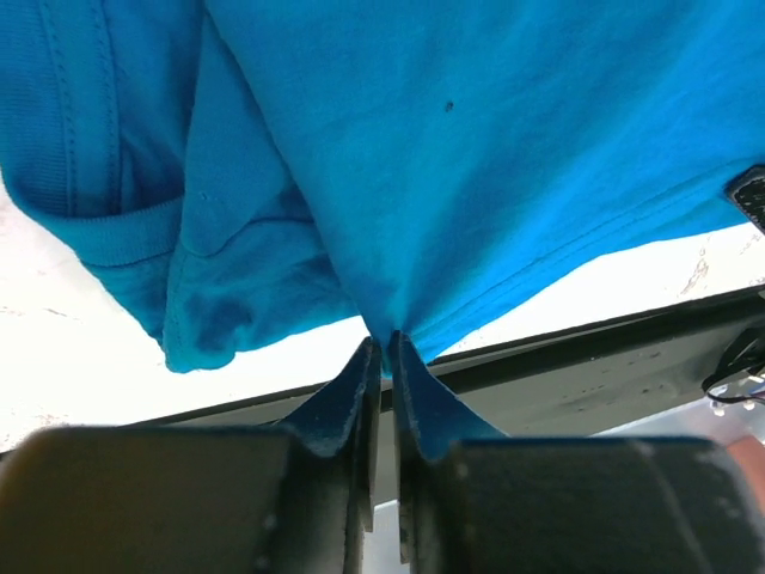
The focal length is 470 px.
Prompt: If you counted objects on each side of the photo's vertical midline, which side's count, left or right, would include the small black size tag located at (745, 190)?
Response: right

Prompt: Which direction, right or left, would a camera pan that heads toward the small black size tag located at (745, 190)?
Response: right

